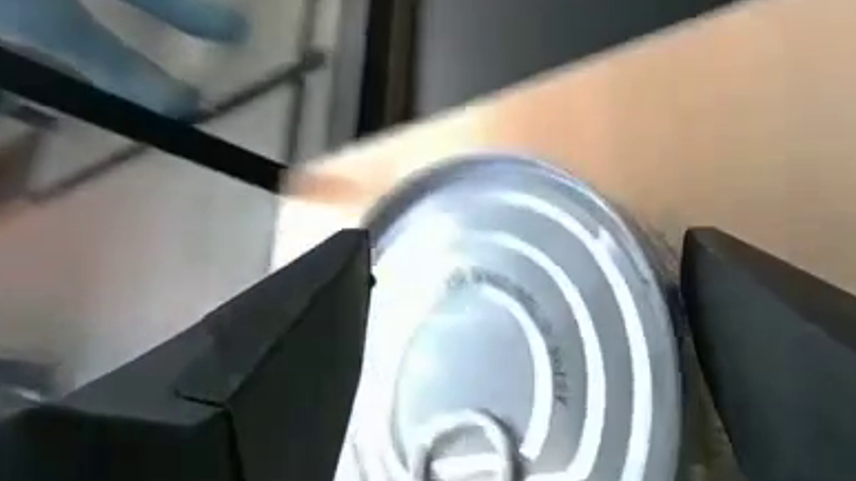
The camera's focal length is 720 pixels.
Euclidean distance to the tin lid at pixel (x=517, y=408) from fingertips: 2.1 cm
